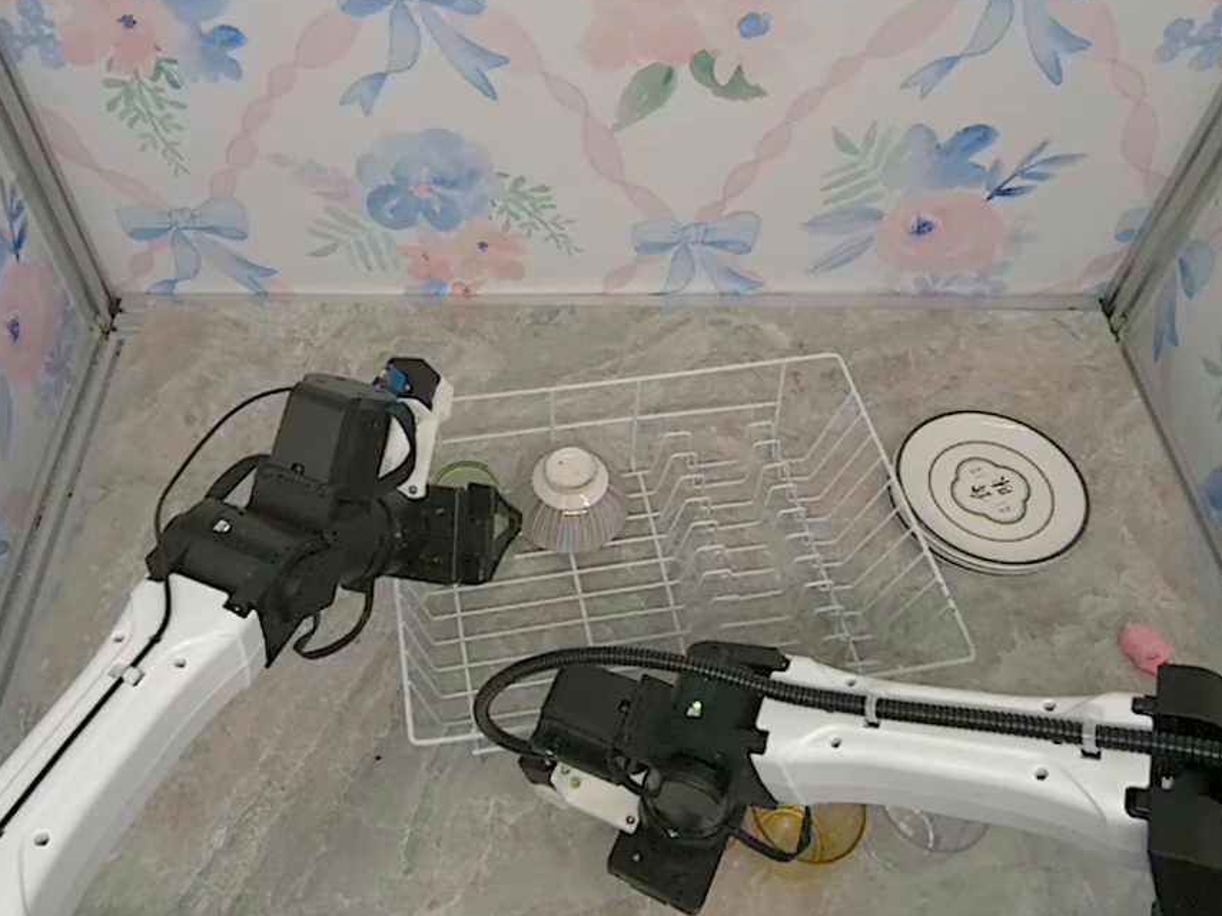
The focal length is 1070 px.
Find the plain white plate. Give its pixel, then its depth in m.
(986, 490), 1.033 m
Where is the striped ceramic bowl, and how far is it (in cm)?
(573, 510), 97.0 cm
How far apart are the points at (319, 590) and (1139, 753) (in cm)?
39.8
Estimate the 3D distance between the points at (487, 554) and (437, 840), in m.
0.29
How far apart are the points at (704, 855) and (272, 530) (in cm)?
35.5
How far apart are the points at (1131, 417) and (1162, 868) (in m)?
0.82
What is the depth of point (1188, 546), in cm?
103.3
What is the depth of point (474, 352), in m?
1.19
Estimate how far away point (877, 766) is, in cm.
51.1
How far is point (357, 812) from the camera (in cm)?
87.5
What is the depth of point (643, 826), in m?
0.69
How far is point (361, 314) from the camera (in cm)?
122.3
